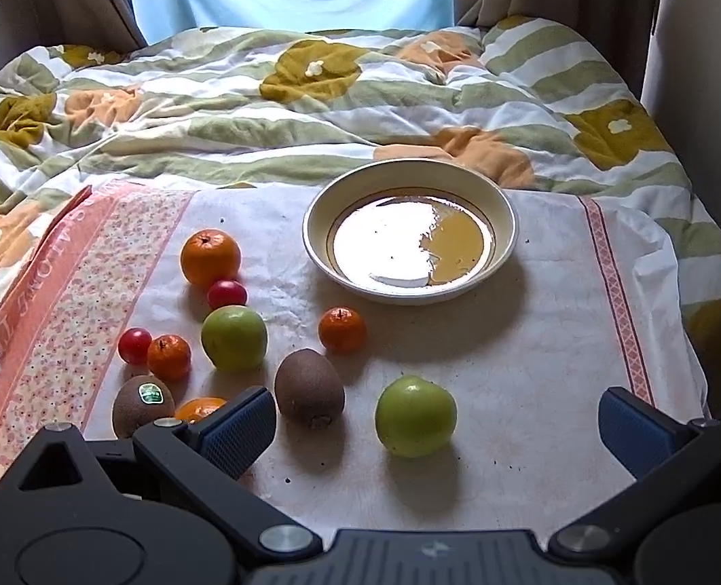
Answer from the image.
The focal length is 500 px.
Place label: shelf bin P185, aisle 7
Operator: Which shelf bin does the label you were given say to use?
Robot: The label says to use shelf bin P185.
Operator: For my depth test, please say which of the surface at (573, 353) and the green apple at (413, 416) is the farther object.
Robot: surface at (573, 353)
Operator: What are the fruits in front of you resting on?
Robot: They are resting on a pale cloth with red patterned borders.
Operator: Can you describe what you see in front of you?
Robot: Several fruits, including green apples, brown kiwis and orange citrus fruits, are spread over a pale cloth with red patterned edges, along with two small round red items. A shallow round dish sits behind them, and beyond it is a bed cover with flowers and green stripes. The dark jaws of a gripper reach in from the bottom of the view.
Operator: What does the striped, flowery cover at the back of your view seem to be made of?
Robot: Soft fabric
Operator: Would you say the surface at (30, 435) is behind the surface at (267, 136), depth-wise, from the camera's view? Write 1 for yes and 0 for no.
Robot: 0
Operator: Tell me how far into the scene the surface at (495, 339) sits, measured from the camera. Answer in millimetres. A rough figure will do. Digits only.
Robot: 396
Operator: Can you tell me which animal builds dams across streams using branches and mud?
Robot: The beaver
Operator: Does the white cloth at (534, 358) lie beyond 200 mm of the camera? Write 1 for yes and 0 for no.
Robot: 1
